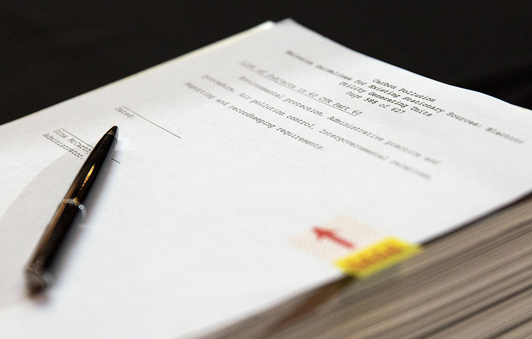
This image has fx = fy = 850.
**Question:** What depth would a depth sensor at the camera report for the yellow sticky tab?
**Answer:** around 34 centimeters

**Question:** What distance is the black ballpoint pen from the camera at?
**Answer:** around 37 centimeters

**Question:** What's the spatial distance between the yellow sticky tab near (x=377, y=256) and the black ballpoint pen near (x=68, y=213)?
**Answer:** around 14 centimeters

